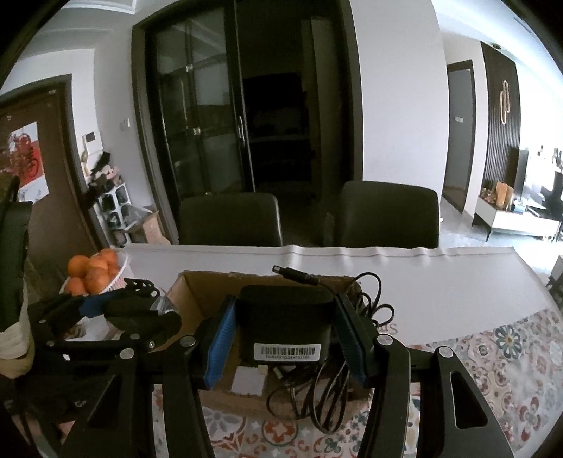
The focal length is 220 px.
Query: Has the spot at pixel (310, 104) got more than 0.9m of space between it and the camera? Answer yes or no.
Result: yes
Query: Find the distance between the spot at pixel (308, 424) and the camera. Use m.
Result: Looks like 0.213m.
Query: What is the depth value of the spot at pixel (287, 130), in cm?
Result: 131.7cm.
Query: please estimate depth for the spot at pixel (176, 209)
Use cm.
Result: That's 165.1cm.
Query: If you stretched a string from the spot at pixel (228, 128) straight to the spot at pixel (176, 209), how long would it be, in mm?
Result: Close to 815mm.
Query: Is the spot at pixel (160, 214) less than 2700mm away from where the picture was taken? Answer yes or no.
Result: yes
